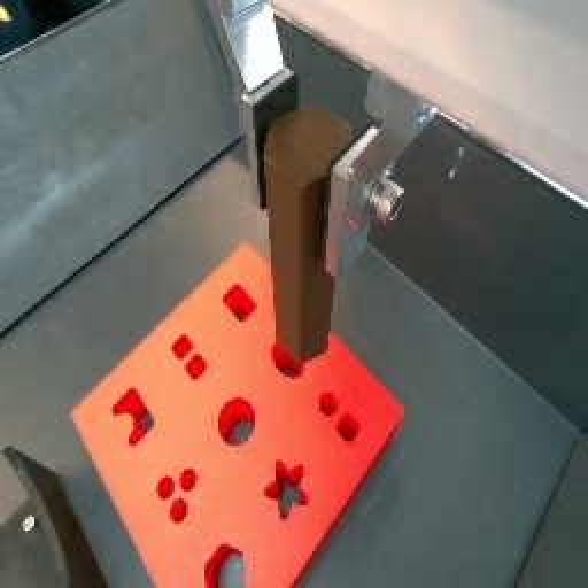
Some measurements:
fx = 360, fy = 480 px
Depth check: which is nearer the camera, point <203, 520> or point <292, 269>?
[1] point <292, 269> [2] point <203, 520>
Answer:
1
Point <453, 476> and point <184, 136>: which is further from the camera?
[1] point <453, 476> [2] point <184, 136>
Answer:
2
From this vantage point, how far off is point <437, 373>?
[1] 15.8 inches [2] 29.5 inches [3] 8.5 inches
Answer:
1
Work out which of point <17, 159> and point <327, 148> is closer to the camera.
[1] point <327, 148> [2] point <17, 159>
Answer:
1
